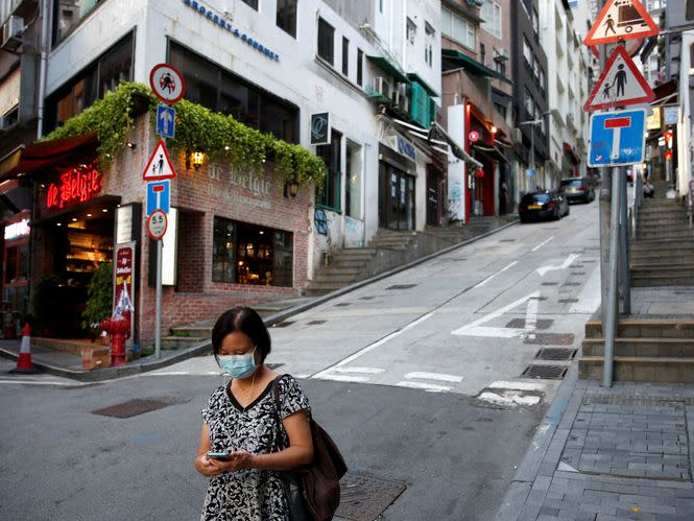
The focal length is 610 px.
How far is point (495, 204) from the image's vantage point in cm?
4166

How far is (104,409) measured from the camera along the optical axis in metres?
7.34

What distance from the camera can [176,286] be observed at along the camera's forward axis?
13.9 meters

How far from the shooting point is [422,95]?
90.1 feet

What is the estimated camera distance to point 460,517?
4.15m

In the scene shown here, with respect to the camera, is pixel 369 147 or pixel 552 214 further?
pixel 552 214

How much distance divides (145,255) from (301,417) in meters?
10.7

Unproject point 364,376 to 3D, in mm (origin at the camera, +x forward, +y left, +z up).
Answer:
(8105, -238, -1545)

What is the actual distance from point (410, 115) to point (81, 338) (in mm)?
16241

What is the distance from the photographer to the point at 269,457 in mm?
2305

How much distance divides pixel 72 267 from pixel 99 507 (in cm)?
1481

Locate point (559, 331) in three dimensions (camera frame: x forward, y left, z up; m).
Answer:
(9.93, -3.50, -1.17)

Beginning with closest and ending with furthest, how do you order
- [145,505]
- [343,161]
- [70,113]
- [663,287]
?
[145,505] → [663,287] → [70,113] → [343,161]

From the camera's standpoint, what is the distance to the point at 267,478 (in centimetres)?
246

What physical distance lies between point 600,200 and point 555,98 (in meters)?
57.0

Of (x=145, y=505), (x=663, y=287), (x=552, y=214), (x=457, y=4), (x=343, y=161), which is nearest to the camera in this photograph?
(x=145, y=505)

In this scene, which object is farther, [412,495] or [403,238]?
[403,238]

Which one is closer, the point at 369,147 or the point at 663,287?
the point at 663,287

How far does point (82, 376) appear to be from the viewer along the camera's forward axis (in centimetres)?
1013

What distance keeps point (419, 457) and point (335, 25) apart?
1853 cm

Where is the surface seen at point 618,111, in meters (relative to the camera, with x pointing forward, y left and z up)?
(7.10, -3.18, 1.75)

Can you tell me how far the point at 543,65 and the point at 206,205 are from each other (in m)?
50.3

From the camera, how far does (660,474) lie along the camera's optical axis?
436 cm
